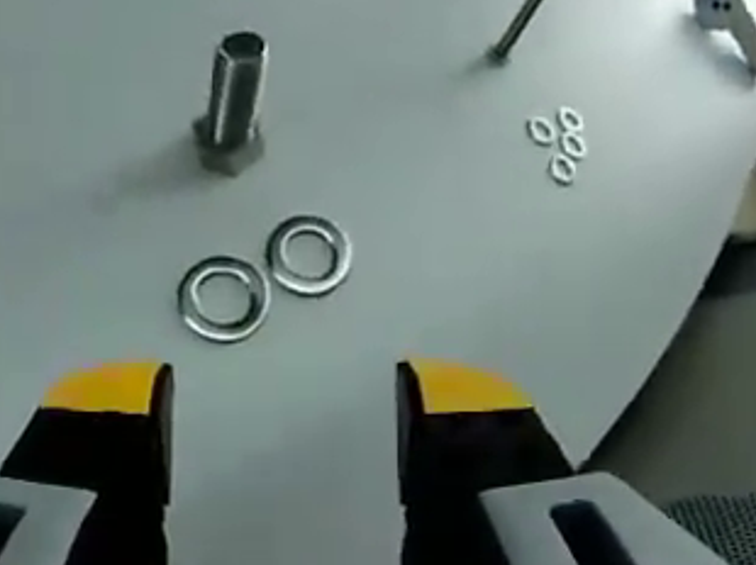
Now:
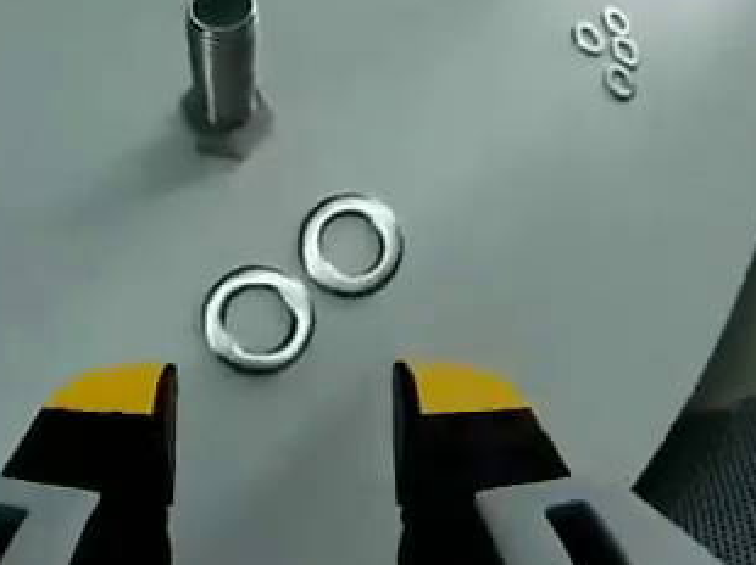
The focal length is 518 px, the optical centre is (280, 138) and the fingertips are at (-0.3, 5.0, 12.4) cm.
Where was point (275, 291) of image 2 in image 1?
[241, 280]
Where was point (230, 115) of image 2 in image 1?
[230, 137]
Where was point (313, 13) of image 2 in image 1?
[311, 73]
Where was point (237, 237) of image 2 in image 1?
[218, 235]
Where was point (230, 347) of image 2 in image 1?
[198, 318]
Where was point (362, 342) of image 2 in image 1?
[308, 331]
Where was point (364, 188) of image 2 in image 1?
[329, 216]
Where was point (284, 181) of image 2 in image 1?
[264, 198]
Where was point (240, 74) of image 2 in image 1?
[242, 102]
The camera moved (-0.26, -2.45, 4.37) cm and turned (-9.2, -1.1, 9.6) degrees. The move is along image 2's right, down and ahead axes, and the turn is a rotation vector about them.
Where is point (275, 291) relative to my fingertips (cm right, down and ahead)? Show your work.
Same point in image 1: (241, 280)
Lens distortion: small
Corrected for the turn = (241, 280) rotated by (9.2, 1.1, -9.6) degrees = (269, 197)
Shift in y = 197 - 291 = -94 px
Pixels from centre = 197 - 138 = 59 px
Depth = (focal length × move down - pixels from centre × move ahead) / shift = (518 × (-2.45) - 59 × 4.37) / (-94) = (-1269.1 - 257.83) / (-94) = -1526.93 / (-94) = 16.2 cm
Right of the camera ≈ -0.1 cm
Down from the camera ≈ 5.0 cm
From the fingertips = (right, down, depth) - fingertips = (-0.1, 5.0, 16.2) - (-0.3, 5.0, 12.4) = (0.2, 0.0, 3.8) cm
Between the fingers? no
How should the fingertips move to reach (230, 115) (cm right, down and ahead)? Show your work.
Same point in image 1: (230, 137)
Lens distortion: small
Corrected for the turn = (230, 137) rotated by (9.2, 1.1, -9.6) degrees = (233, 61)
Shift in y = 61 - 115 = -54 px
Pixels from centre = 61 - 138 = -77 px
Depth = (focal length × move down - pixels from centre × move ahead) / shift = (518 × (-2.45) - (-77) × 4.37) / (-54) = (-1269.1 - (-336.49)) / (-54) = -932.61 / (-54) = 17.3 cm
Right of the camera = (x - centre x) × depth / focal length = (230 - 280) × 17.3 / 518 = -1.7 cm
Down from the camera = (y - centre y) × depth / focal length = (115 - 138) × 17.3 / 518 = -0.8 cm
From the fingertips = (right, down, depth) - fingertips = (-1.7, -0.8, 17.3) - (-0.3, 5.0, 12.4) = (-1.4, -5.8, 4.9) cm
Between the fingers? no
